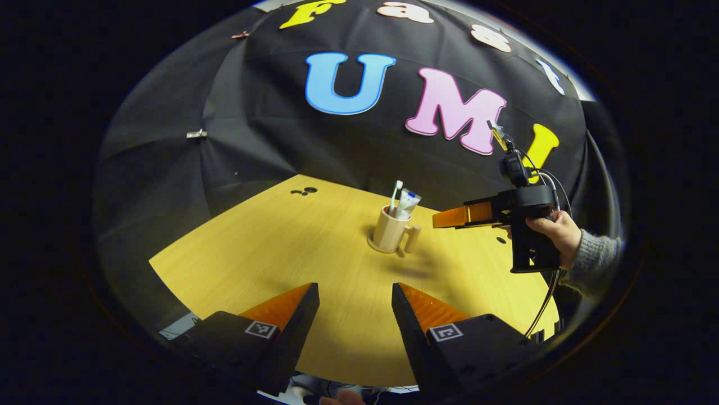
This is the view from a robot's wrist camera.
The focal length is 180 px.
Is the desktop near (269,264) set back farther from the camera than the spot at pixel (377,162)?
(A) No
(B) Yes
A

